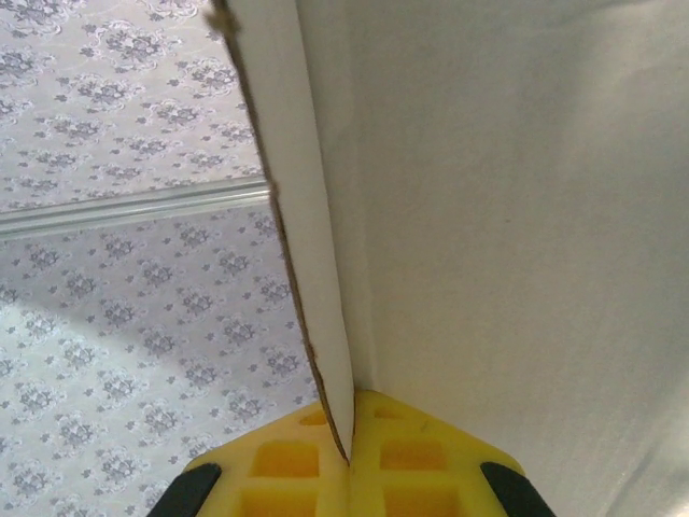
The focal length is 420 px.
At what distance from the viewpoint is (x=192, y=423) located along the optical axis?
632 mm

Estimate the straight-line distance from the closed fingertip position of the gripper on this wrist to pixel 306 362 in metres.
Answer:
0.58

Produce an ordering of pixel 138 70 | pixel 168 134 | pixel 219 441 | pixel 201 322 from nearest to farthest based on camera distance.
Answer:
pixel 138 70 → pixel 168 134 → pixel 219 441 → pixel 201 322

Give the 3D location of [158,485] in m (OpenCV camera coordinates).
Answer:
(-0.272, 0.329, 0.605)

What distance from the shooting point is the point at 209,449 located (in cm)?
62.0

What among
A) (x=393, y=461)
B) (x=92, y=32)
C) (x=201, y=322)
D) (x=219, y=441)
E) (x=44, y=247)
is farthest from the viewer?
(x=44, y=247)

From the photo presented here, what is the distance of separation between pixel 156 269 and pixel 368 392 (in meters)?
0.69

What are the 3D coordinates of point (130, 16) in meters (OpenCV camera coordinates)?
(-0.205, -0.231, 0.396)

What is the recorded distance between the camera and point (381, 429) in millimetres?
75

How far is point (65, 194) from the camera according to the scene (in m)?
0.68

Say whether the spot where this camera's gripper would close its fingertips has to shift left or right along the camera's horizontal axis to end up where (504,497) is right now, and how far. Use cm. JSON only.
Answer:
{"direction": "right", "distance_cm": 2.0}

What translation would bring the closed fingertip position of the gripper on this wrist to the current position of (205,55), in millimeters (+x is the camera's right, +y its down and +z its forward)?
(-154, -257, 360)

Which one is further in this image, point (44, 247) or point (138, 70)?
point (44, 247)

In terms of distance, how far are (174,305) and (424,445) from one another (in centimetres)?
68.4

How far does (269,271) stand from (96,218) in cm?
31.9

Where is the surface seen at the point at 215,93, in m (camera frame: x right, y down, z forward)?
(-0.159, -0.203, 0.512)

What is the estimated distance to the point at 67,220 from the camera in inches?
28.30

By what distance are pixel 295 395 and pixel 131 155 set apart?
1.412ft

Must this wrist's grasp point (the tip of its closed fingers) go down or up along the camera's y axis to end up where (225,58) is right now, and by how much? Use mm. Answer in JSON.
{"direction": "up", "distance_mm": 257}

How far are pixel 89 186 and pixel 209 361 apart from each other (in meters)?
0.34

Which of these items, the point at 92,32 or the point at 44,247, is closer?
the point at 92,32

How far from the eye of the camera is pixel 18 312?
687 mm

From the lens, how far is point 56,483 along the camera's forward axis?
1.989 ft

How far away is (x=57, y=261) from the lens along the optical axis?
0.71 m

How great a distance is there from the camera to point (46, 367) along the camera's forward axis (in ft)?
2.16

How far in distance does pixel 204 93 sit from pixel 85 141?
190 millimetres

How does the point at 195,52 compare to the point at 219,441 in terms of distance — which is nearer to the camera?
the point at 195,52
